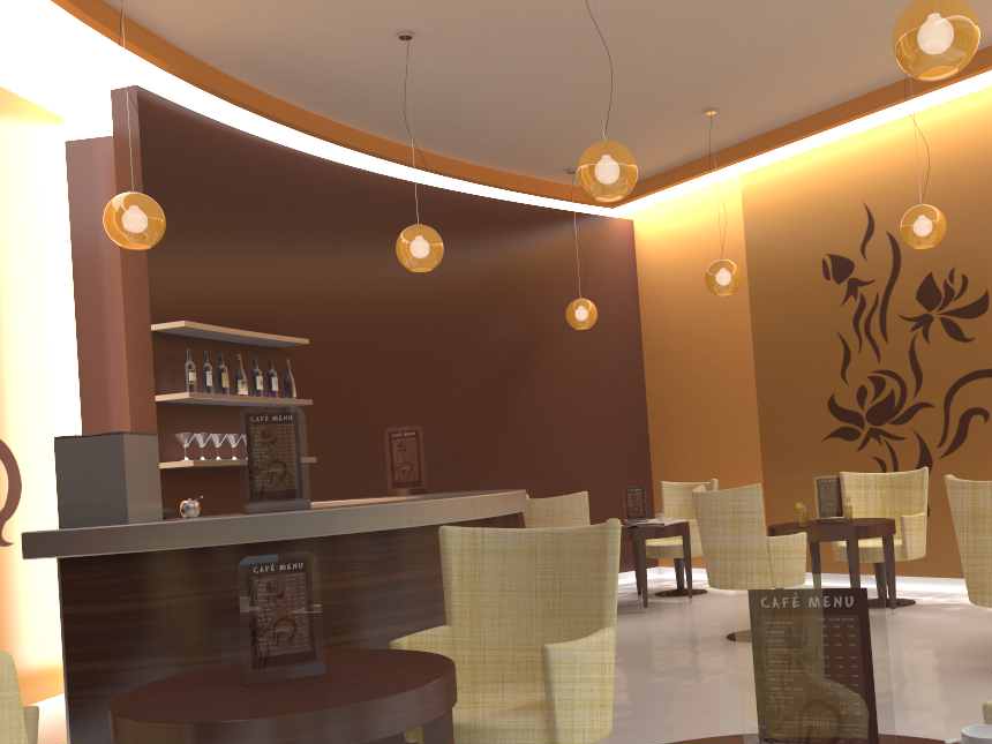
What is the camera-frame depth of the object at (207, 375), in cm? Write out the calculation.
Edges: (206, 351), (207, 393)
Physical span across the line of sight: about 27.8 cm
Span in pixels = sqrt((207 - 206)^2 + (393 - 351)^2) = 42 px
Focal length: about 1020 px
Distance from the camera = focal length * physical span / span in pixels = 1020 * 27.8 / 42 = 675.1 cm
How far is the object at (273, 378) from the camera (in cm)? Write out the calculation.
Edges: (271, 359), (273, 397)
Physical span across the line of sight: about 27.7 cm
Span in pixels = sqrt((273 - 271)^2 + (397 - 359)^2) = 38 px
Distance from the camera = focal length * physical span / span in pixels = 1020 * 27.7 / 38 = 743.5 cm
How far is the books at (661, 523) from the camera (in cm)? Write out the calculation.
Edges: (624, 524), (688, 520)
Physical span across the line of sight: about 52.3 cm
Span in pixels = sqrt((688 - 624)^2 + (524 - 520)^2) = 64 px
Distance from the camera = focal length * physical span / span in pixels = 1020 * 52.3 / 64 = 833.5 cm
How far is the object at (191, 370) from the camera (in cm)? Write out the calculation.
Edges: (187, 348), (191, 392)
Physical span across the line of sight: about 28.2 cm
Span in pixels = sqrt((191 - 187)^2 + (392 - 348)^2) = 44 px
Distance from the camera = focal length * physical span / span in pixels = 1020 * 28.2 / 44 = 653.7 cm
